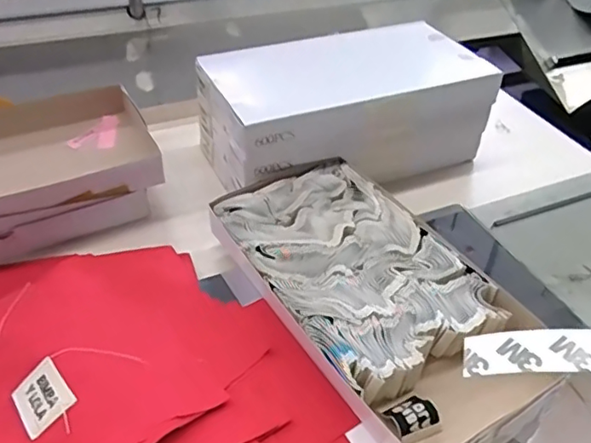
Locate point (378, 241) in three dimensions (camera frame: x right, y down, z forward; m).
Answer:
(0.076, 0.018, 0.519)

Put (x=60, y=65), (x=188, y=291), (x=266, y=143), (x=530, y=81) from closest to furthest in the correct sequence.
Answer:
(x=188, y=291) < (x=266, y=143) < (x=60, y=65) < (x=530, y=81)

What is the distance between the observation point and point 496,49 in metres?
1.270

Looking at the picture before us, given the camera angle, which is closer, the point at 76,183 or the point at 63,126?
the point at 76,183

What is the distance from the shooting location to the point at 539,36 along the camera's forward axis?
1.314 m

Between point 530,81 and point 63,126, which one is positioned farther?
point 530,81

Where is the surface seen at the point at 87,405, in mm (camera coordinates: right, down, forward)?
(-134, 118, 366)

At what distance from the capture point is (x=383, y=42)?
0.722m

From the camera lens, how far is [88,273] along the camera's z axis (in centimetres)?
49.6

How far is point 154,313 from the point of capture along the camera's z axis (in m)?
0.458

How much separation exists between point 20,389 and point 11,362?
46 millimetres

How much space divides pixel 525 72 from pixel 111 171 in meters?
1.036

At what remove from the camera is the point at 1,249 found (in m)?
0.544

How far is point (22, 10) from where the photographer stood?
101.4 centimetres

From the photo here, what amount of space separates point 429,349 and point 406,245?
10.7cm

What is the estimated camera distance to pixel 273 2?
1167 mm

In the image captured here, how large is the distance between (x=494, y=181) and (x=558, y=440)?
54.7 cm

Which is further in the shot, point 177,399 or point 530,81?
point 530,81

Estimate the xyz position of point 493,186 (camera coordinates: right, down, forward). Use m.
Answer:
(0.247, -0.043, 0.710)

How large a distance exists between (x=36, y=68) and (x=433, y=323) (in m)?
0.829

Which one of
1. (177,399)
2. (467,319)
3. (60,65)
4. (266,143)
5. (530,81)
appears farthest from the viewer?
(530,81)

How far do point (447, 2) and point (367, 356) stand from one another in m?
1.114

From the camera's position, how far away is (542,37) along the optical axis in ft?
4.314
